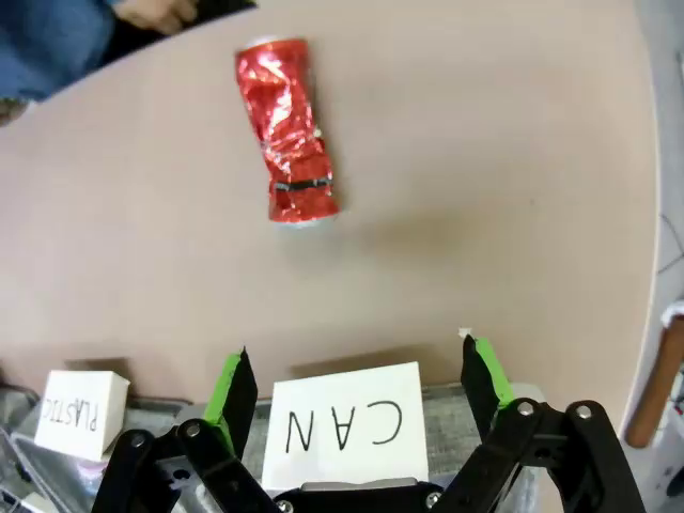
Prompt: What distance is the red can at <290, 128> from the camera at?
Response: 9.2 inches

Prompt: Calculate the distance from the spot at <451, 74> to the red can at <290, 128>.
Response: 4.8 inches

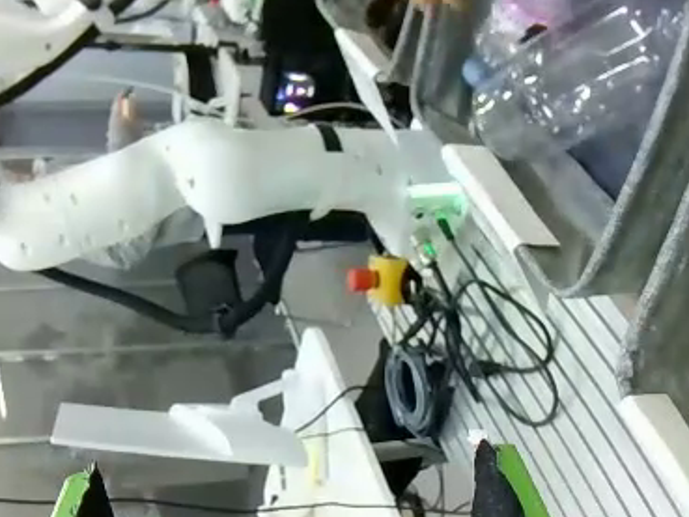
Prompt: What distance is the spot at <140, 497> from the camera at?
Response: 110.8 inches

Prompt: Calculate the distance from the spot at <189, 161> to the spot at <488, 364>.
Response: 17.7 inches

